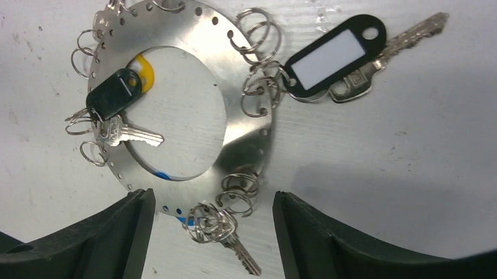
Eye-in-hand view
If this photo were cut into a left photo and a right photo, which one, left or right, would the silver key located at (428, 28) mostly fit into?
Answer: right
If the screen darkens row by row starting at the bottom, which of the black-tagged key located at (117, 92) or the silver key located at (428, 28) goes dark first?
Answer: the black-tagged key
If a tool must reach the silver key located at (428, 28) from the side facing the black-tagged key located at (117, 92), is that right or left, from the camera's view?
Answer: left
